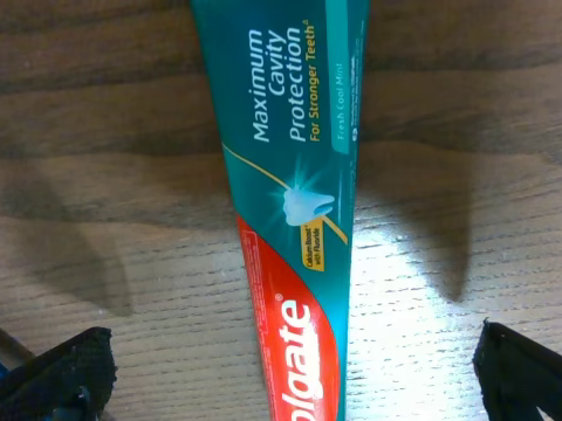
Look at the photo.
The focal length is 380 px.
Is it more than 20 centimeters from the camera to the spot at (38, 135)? No
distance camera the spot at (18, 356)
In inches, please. 4.5
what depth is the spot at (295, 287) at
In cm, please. 7.9
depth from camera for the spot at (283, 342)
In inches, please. 3.3
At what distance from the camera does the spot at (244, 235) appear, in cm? 8.0
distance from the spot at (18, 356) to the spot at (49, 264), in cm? 3.7
